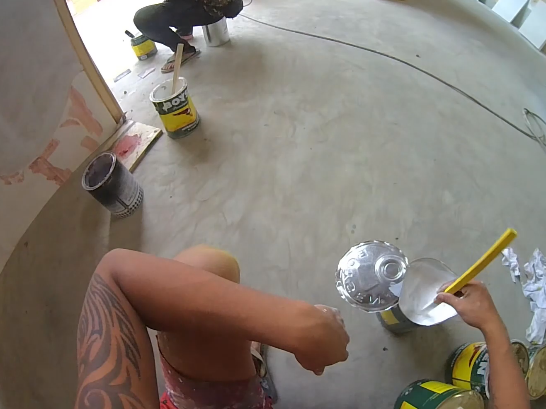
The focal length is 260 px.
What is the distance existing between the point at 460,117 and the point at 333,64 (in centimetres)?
70.9

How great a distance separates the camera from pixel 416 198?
763mm

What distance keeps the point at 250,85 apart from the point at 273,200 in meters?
0.664

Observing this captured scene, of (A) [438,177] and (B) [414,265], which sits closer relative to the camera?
(B) [414,265]

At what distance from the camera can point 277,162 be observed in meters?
0.890

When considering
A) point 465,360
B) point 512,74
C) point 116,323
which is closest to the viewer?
point 116,323

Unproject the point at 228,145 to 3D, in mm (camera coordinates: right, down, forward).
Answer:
(-174, -228, 955)

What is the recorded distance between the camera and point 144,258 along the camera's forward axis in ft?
0.859

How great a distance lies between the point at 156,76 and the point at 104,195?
98.4 centimetres

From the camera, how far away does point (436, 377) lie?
1.561 feet

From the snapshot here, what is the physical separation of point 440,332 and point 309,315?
22.98 inches

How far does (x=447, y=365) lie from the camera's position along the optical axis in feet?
1.563

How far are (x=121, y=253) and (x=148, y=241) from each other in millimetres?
594

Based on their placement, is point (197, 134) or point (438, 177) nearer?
point (438, 177)

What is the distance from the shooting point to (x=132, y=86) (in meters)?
1.305

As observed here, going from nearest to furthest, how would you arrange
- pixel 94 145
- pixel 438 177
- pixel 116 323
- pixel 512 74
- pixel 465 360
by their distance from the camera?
pixel 116 323, pixel 465 360, pixel 438 177, pixel 94 145, pixel 512 74

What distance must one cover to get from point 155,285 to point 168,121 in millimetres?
865

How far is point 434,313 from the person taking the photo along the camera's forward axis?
0.451m

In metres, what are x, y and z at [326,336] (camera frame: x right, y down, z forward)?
(0.055, 0.143, 0.244)

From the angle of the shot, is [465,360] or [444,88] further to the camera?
[444,88]

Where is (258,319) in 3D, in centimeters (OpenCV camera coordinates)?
(-1.6, 11.4, 23.5)

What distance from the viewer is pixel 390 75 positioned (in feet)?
3.602

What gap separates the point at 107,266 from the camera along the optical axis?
0.237m
